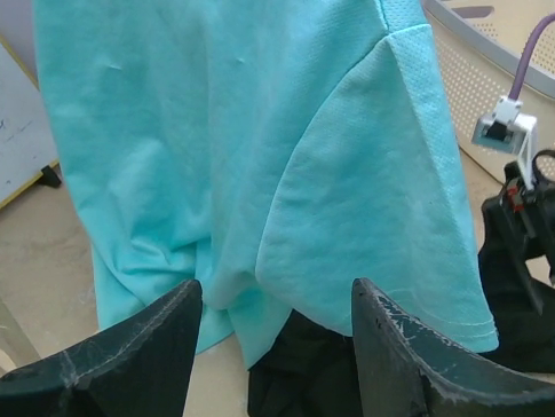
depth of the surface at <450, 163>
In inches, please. ~6.5 inches.
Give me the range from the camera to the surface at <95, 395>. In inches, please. ~2.8 inches.
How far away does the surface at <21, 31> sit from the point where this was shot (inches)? ~25.4 inches.
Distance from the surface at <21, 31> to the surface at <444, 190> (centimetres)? ~68.4 centimetres.
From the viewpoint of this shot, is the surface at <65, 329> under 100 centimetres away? Yep.
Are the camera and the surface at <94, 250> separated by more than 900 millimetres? Nope.
